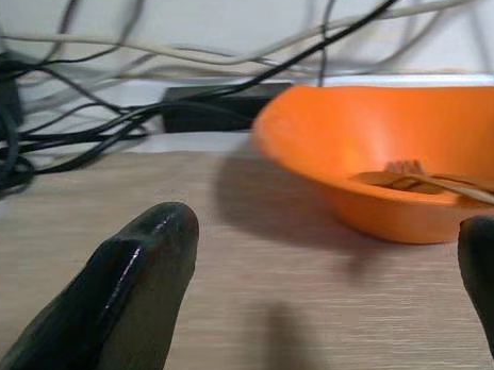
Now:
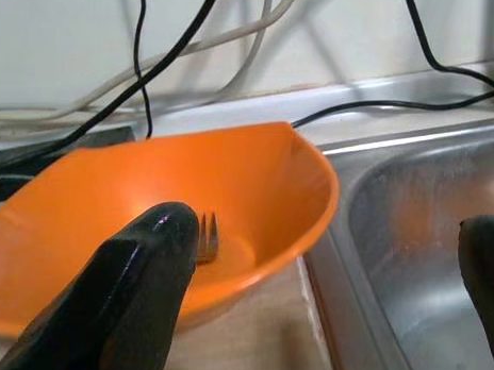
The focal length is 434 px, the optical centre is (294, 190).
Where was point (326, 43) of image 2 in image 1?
[485, 33]
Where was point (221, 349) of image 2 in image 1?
hidden
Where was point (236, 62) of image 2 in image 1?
[399, 39]
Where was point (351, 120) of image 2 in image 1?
out of view
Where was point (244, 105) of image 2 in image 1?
[397, 81]
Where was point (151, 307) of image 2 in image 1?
on the gripper
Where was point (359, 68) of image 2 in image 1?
out of view
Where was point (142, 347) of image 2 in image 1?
on the gripper
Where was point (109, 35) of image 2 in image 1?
out of view
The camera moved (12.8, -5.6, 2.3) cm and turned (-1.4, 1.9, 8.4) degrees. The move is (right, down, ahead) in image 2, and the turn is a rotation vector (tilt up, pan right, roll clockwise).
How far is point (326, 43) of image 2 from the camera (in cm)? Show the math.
In image 1: (485, 33)
Lens distortion: small
With the camera's turn undone = (485, 33) rotated by (1.4, -1.9, -8.4) degrees = (444, -2)
Parallax in x = 444 − 326 = 118 px
Pixels from centre = 444 − 294 = 150 px
Depth = (focal length × move right − pixels from centre × move ahead) ÷ parallax = (434 × 12.8 − 150 × 2.3) ÷ 118 = (5555.2 − 345) ÷ 118 = 5210.2 ÷ 118 = 44.2 cm
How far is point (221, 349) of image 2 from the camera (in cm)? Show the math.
In image 1: hidden, so can't triangulate
Estimated depth ≈ 20.6 cm
